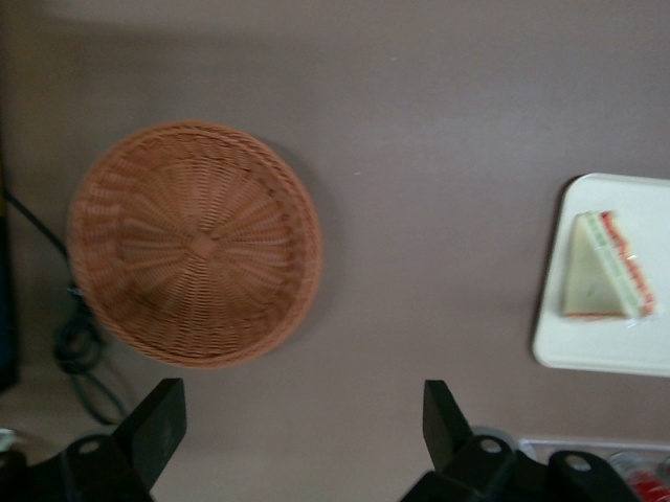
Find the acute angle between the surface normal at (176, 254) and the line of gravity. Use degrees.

1°

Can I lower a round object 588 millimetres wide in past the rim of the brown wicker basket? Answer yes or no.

No

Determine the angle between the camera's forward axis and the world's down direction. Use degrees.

11°

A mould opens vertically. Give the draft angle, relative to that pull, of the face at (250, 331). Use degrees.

39°

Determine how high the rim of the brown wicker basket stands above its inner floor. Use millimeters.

44 millimetres

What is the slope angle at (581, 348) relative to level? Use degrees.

1°

